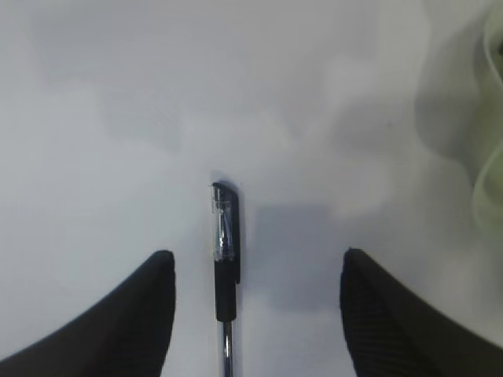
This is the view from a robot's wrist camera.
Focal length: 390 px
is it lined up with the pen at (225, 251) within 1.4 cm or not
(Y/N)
N

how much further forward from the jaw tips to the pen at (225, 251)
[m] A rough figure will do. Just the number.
0.06

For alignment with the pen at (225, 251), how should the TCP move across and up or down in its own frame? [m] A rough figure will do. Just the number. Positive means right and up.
(-0.02, -0.03)

